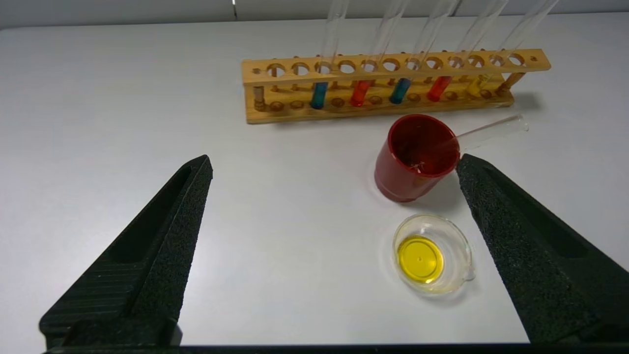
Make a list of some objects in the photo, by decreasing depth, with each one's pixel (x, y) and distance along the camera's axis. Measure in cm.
- wooden test tube rack: [276, 90], 46.8 cm
- red cup: [418, 151], 40.9 cm
- glass beaker: [432, 255], 38.7 cm
- glass test tube: [325, 59], 37.6 cm
- glass test tube: [379, 50], 37.4 cm
- glass test tube: [530, 21], 36.5 cm
- glass test tube: [484, 21], 35.5 cm

